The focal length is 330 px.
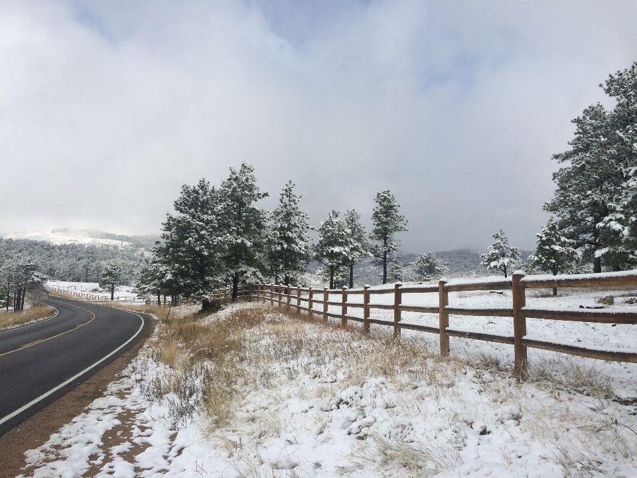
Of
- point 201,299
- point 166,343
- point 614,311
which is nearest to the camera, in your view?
point 614,311

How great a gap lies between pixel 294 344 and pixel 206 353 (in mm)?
2939

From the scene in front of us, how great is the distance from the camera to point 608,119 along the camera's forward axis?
70.5 ft

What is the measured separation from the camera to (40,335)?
54.7 feet

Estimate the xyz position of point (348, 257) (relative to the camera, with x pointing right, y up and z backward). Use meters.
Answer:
(4.21, -2.63, -46.50)

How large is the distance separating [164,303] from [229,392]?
50.3 m

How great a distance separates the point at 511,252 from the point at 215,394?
59.8 m

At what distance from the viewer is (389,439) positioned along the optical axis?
425 cm

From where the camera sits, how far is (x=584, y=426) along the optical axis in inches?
143

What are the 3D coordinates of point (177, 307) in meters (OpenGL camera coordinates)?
(-18.03, -8.70, -42.69)

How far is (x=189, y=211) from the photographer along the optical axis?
26.2 m

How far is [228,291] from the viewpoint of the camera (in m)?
33.2

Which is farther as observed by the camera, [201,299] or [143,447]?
[201,299]

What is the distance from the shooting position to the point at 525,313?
5195 mm

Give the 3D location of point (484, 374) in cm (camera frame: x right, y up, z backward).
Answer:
(275, -224, -553)

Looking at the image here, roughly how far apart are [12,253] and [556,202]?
9361cm

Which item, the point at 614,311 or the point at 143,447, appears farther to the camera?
the point at 143,447

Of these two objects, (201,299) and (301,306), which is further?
(201,299)

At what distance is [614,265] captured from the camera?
18.4 metres

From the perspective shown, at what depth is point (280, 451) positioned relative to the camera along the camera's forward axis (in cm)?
459

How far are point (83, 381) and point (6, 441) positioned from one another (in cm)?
370

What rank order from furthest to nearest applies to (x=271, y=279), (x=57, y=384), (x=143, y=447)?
(x=271, y=279), (x=57, y=384), (x=143, y=447)

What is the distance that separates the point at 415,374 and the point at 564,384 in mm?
2102
